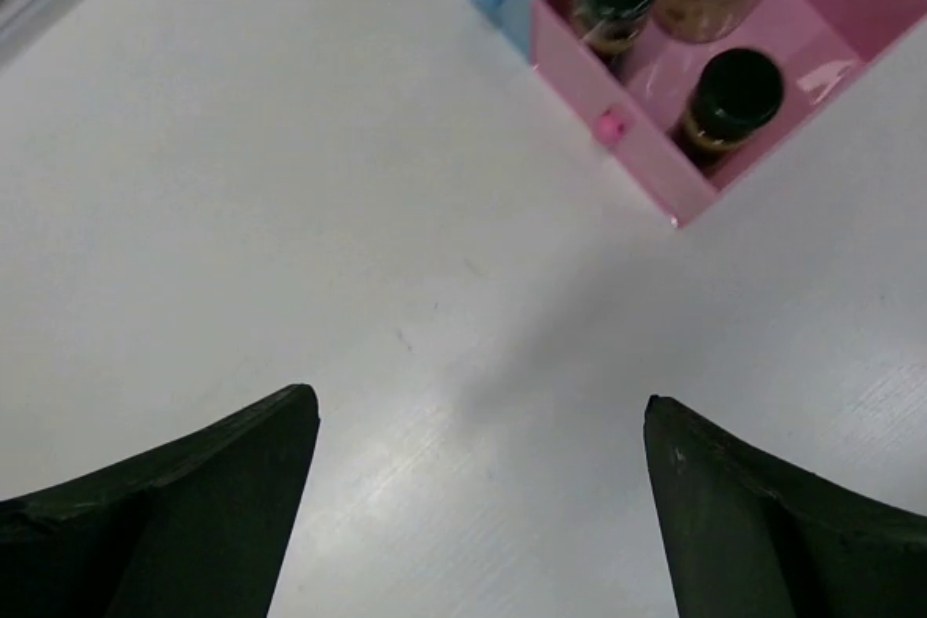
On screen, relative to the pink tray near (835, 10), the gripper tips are lower.
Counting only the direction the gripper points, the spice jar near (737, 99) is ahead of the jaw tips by 190 millimeters.
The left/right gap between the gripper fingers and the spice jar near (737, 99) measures 117 millimeters right.
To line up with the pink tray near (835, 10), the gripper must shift right.
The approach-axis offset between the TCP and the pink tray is 320 millimeters.
